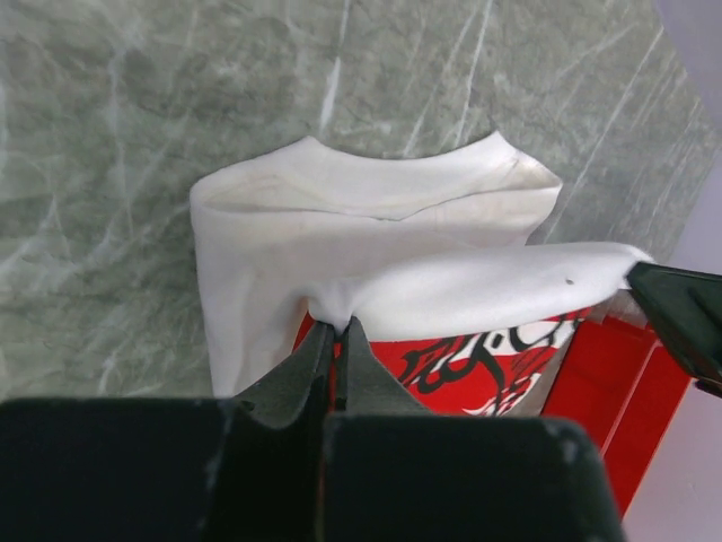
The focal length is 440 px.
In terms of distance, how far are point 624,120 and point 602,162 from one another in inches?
1.70

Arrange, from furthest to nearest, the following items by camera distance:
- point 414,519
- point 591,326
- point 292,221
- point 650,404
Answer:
point 650,404 > point 591,326 > point 292,221 > point 414,519

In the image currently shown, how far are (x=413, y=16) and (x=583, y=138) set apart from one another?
0.711ft

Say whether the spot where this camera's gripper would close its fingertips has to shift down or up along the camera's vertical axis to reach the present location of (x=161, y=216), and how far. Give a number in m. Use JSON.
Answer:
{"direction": "up", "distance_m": 0.041}

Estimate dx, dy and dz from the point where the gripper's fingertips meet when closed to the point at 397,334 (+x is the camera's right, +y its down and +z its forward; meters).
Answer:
(0.020, 0.005, 0.017)

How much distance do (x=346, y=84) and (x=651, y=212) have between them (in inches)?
18.65

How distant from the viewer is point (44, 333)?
0.168 meters

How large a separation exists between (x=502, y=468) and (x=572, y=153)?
39.1 cm

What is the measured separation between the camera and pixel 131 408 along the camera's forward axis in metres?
0.034

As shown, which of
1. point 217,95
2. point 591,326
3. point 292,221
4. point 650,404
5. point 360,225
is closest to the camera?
point 217,95

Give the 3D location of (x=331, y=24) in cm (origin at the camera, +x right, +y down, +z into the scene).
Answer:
(-1.3, -11.2, 19.8)

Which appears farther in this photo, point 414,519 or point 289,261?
point 289,261

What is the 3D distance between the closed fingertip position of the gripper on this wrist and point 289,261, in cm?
7.2

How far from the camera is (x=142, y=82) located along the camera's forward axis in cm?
16.0

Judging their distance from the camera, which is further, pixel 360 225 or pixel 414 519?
pixel 360 225

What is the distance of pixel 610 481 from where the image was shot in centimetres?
67.8

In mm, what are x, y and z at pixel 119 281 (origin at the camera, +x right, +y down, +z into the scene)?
(-98, 3, 179)

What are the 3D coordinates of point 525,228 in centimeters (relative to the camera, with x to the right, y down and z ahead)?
(12.2, -3.3, 32.5)

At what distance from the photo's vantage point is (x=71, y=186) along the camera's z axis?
15.8 cm

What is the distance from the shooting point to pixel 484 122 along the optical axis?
28.4cm

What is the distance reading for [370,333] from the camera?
158 mm

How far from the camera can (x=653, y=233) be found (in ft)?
1.820

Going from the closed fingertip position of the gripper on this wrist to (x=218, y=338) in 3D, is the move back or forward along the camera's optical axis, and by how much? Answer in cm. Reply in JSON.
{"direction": "forward", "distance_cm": 5.4}

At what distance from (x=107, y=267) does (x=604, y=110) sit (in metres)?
0.391

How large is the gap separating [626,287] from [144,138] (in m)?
0.277

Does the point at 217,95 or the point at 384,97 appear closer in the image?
the point at 217,95

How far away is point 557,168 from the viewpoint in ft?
1.175
